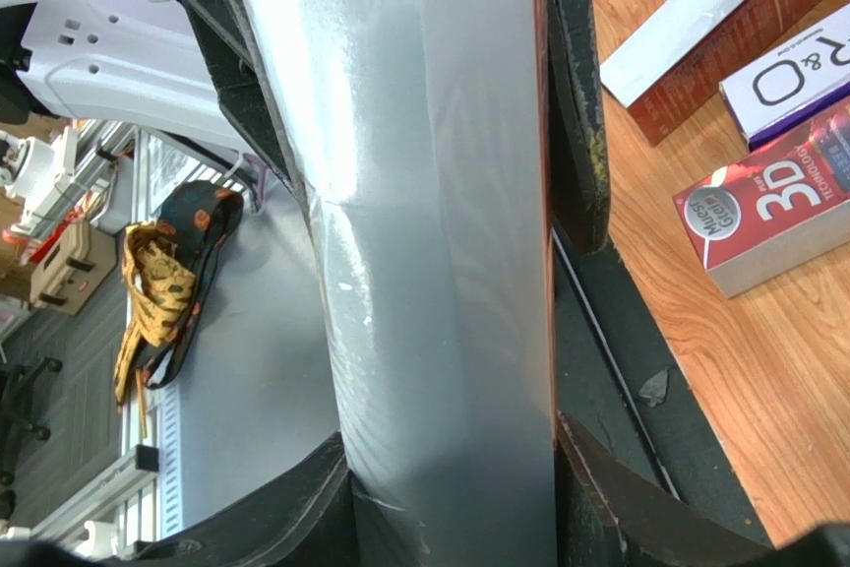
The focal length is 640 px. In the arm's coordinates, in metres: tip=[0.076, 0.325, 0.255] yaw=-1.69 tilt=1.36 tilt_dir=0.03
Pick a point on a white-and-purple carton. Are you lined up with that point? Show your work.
White-and-purple carton: pixel (815, 67)
Where the gripper would land if lowered straight down: (740, 540)
Error right in the image ≈ 0.094 m
Error up in the image ≈ 0.233 m
Image right, in the arm's axes = (cos(yaw), sin(yaw)) = (cos(-1.69), sin(-1.69)) = (-0.119, -0.993)
Image up, in the arm's axes = (-sin(yaw), cos(yaw)) = (0.993, -0.119)
Move = error right × image right + error up × image up = 0.094 × (-0.119, -0.993) + 0.233 × (0.993, -0.119) = (0.220, -0.121) m
Goal = tip + move = (0.076, 0.325) + (0.220, -0.121) = (0.296, 0.204) m
Distance to move = √(0.220² + (-0.121)²) = 0.251 m
Lined up (within 0.02 m)? 0.251 ≥ 0.02, so no
